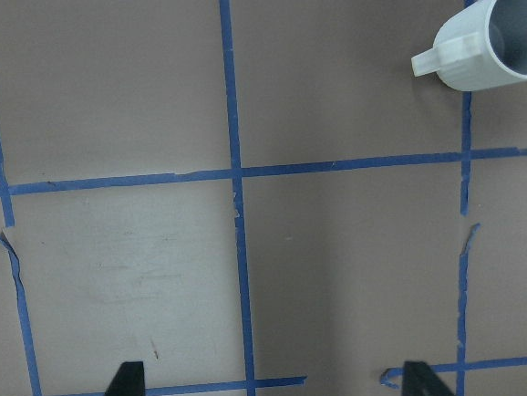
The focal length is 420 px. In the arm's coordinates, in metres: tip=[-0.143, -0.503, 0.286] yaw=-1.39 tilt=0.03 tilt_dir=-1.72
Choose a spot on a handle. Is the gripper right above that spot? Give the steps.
Handle: pixel (463, 47)
Going straight down, the gripper lands at: (243, 240)
Offset right in the picture ≈ 0.179 m
Offset up in the picture ≈ 0.171 m
Picture right, in the arm's axes = (cos(yaw), sin(yaw)) = (cos(-1.39), sin(-1.39)) = (0.180, -0.984)
Picture up, in the arm's axes = (-sin(yaw), cos(yaw)) = (0.984, 0.180)
Move = offset right × picture right + offset up × picture up = 0.179 × (0.180, -0.984) + 0.171 × (0.984, 0.180) = (0.200, -0.145) m
New position = tip + move = (-0.143, -0.503) + (0.200, -0.145) = (0.057, -0.648) m
Length of the move = √(0.200² + (-0.145)²) = 0.247 m
Lined up (within 0.02 m)? 0.247 ≥ 0.02, so no
